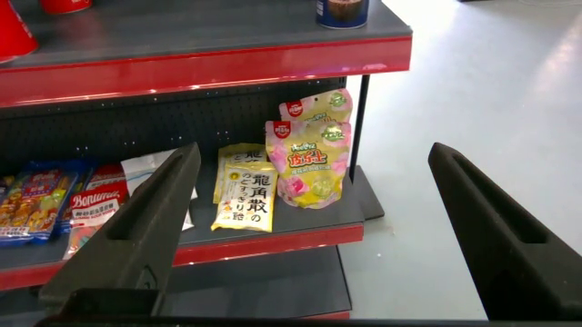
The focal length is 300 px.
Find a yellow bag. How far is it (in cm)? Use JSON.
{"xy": [247, 200], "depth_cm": 68.9}
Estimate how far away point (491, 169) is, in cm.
148.7
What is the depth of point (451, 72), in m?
2.034
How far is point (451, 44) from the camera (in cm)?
226.0
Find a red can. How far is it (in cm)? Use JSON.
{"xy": [19, 44], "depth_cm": 33.4}
